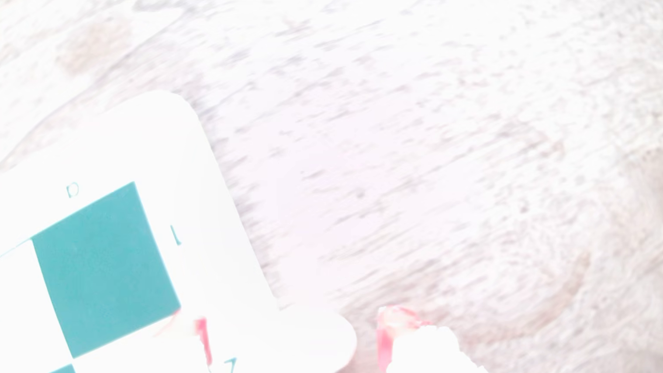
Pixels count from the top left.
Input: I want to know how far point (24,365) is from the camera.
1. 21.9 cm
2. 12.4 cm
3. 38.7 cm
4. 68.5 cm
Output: 2
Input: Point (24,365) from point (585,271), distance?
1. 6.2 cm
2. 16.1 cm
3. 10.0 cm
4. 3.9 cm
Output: 2
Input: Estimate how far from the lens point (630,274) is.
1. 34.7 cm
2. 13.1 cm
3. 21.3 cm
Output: 2
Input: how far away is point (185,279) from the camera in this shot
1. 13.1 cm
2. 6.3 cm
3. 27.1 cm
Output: 1
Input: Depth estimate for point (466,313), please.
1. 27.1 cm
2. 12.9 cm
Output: 2
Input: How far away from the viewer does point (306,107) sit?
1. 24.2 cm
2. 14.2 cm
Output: 2
